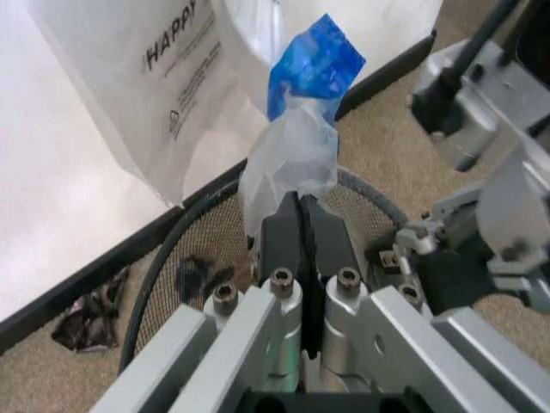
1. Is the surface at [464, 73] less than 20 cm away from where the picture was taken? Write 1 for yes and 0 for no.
1
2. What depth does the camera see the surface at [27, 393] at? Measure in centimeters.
41.6 cm
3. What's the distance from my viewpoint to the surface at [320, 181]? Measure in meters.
0.157 m
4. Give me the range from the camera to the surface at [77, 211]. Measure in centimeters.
37.1 cm
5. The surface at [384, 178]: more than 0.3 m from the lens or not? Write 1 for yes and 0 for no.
1
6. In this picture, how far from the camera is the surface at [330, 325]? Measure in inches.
3.5 in
